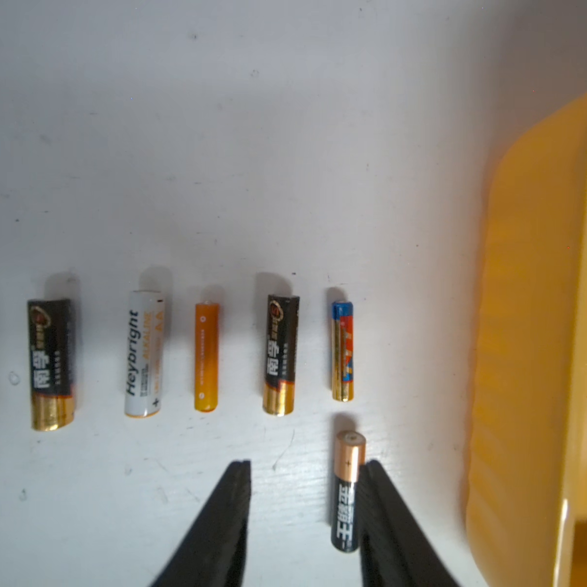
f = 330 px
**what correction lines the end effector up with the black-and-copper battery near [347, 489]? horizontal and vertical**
Right 0.7 inches, then down 2.2 inches.

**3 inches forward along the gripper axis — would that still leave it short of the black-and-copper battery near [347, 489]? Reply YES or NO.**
NO.

